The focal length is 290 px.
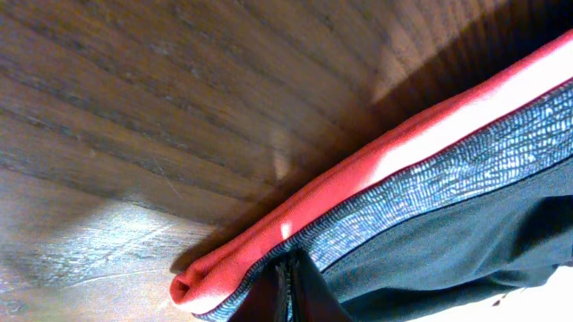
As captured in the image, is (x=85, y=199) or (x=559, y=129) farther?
(x=559, y=129)

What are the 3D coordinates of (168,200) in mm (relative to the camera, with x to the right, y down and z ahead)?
(-27, 9, 65)

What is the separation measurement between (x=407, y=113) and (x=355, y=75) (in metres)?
0.024

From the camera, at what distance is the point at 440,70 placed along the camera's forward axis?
0.073 metres

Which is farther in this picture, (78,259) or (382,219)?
(382,219)

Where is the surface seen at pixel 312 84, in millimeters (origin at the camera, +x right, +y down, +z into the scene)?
(5, -16, 61)

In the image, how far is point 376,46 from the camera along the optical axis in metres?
0.061

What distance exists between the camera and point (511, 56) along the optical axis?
0.081m

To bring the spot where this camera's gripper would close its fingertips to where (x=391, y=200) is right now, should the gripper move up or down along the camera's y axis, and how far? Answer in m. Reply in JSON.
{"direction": "up", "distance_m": 0.022}

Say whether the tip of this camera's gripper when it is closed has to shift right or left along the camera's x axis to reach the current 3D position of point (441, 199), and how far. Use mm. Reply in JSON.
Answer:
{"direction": "right", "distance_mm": 52}

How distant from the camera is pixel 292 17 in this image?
0.163ft

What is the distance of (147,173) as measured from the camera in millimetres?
58

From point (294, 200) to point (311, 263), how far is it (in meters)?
0.018

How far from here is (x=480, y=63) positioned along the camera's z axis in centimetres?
7.8

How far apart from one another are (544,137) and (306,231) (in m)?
0.076

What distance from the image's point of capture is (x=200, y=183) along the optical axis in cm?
6.6

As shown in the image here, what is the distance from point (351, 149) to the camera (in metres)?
0.079

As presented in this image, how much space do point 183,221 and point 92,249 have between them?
2.0 centimetres

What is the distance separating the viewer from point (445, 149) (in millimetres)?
78

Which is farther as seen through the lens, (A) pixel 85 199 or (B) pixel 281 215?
(B) pixel 281 215

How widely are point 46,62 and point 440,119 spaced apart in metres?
0.080

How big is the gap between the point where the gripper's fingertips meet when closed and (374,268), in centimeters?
5.9

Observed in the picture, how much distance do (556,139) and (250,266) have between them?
9.9 cm

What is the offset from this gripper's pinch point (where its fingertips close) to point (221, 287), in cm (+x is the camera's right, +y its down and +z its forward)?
(-1.8, 0.1, -1.5)

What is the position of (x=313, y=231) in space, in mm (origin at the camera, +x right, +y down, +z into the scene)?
(7, 20, 83)
